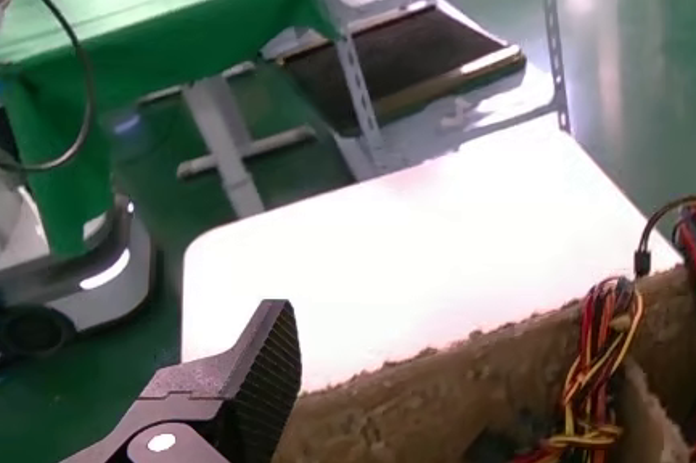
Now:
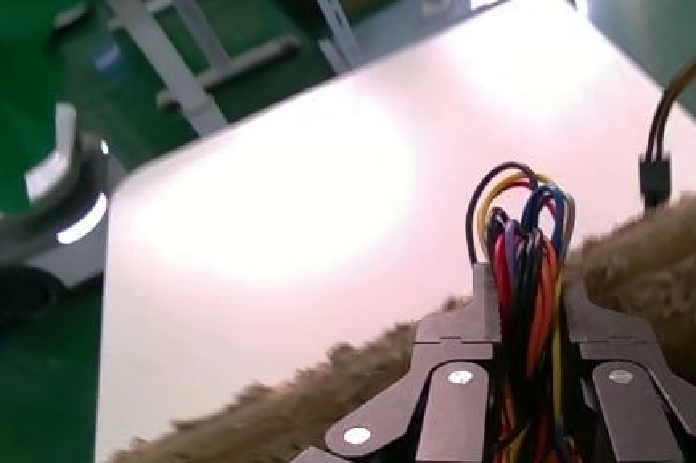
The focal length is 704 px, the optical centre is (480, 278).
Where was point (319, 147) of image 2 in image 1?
[365, 227]
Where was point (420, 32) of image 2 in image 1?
[438, 141]
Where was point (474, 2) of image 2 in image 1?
[485, 120]
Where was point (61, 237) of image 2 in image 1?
[84, 283]
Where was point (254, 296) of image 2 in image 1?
[312, 338]
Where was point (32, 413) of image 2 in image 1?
[30, 446]
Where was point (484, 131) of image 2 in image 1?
[501, 228]
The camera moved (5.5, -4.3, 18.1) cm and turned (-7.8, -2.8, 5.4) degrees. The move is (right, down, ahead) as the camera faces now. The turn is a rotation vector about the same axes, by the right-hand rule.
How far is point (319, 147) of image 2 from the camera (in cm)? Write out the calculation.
Same point in image 1: (365, 227)
Lens distortion: small
Corrected for the turn = (365, 227) rotated by (7.8, 2.8, -5.4) degrees = (389, 140)
Disparity in x = 389 - 319 = 70 px
Pixels from centre = 389 - 480 = -91 px
Depth = (focal length * move right - pixels from centre * move ahead) / disparity = (704 * 5.5 - (-91) * 18.1) / 70 = (3872 - (-1647.1)) / 70 = 5519.1 / 70 = 78.8 cm
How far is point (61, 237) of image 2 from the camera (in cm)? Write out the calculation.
Same point in image 1: (84, 283)
Lens distortion: small
Corrected for the turn = (84, 283) rotated by (7.8, 2.8, -5.4) degrees = (124, 223)
Disparity in x = 124 - 61 = 63 px
Pixels from centre = 124 - 480 = -356 px
Depth = (focal length * move right - pixels from centre * move ahead) / disparity = (704 * 5.5 - (-356) * 18.1) / 63 = (3872 - (-6443.6)) / 63 = 10315.6 / 63 = 163.7 cm
